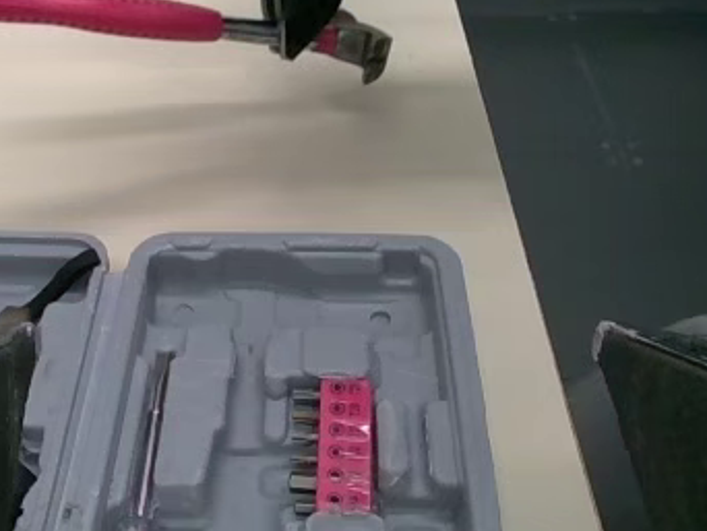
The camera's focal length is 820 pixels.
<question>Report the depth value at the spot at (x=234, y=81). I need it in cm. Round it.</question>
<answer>40</answer>
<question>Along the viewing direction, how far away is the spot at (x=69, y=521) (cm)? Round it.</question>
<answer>22</answer>
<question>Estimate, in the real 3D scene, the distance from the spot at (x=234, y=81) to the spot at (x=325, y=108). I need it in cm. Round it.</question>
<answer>5</answer>
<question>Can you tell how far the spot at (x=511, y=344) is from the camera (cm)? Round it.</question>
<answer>29</answer>
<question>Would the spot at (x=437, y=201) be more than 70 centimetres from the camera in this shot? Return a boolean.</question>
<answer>false</answer>
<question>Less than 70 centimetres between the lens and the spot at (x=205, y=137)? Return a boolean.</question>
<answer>true</answer>
